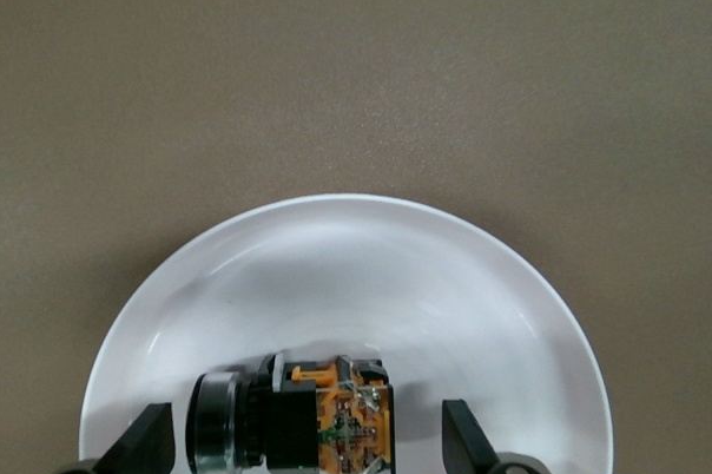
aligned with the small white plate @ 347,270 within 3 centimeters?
nope
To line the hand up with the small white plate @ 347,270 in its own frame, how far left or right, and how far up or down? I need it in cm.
right by 1.4 centimeters, up by 5.0 centimeters
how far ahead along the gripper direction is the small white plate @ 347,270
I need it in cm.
approximately 0.7 centimeters
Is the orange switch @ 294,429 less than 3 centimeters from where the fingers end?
yep
